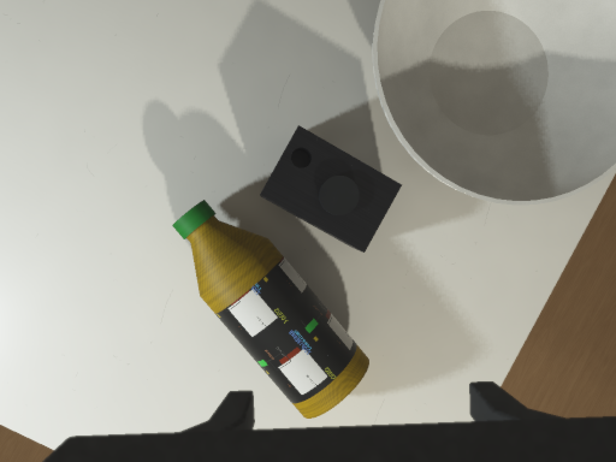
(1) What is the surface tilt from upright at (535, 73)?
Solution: 90 degrees
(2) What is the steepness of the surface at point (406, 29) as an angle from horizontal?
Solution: 38 degrees
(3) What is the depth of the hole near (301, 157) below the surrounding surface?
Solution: 1.9cm
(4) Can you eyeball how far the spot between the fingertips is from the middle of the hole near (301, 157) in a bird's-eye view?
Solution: 8.8cm
